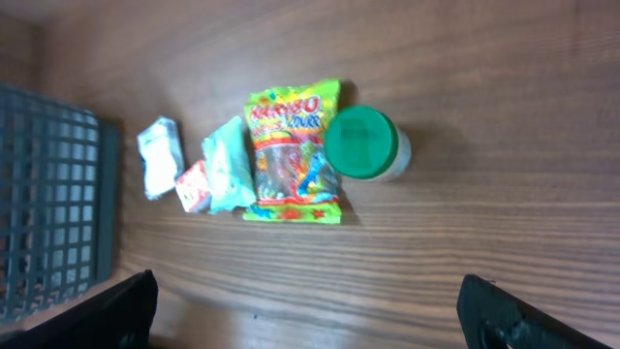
Q1. If a sheet were pulled sideways across the picture so it covered the teal wipes packet at pixel (227, 163) before the green lid, which side would it come from, left or right?
A1. left

Q2. Moving straight at a fixed speed, which of the green lid or the teal wipes packet at pixel (227, 163) would take the camera fewer seconds to touch?
A2. the green lid

Q3. If the image were flipped left-to-right, on which side of the teal wipes packet at pixel (227, 163) would the green lid be, left or right?
A3. left

